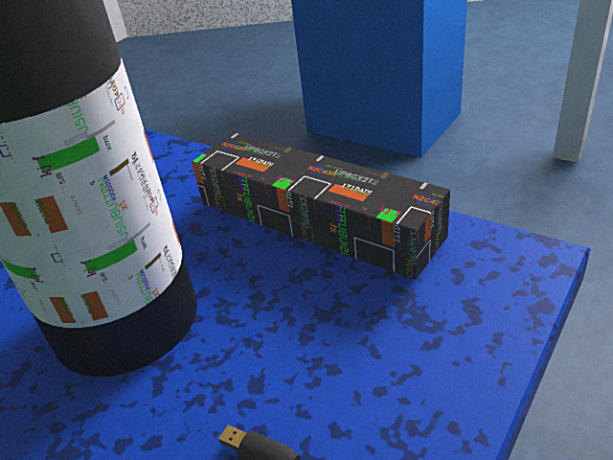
| additional distance the box at x=327, y=201 beyond the plug at x=256, y=446 | 98 millimeters |
| camera range to the spot at pixel x=232, y=436 | 273 millimeters |
| distance from camera to the spot at pixel x=56, y=362 | 335 millimeters |
| measured distance the box at x=327, y=201 to the plug at x=256, y=446 | 156 millimeters |
| the spot at pixel x=100, y=358 camera distance | 314 millimeters |
| est. distance the spot at pixel x=564, y=357 to the spot at pixel x=232, y=436 | 976 millimeters |
| the spot at pixel x=176, y=256 observed depth | 323 millimeters |
| viewer distance to the spot at pixel x=97, y=176 | 257 millimeters |
